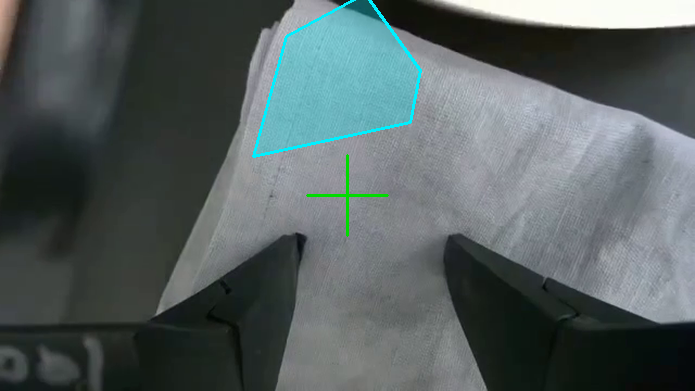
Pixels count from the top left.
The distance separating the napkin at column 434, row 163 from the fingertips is 3 centimetres.
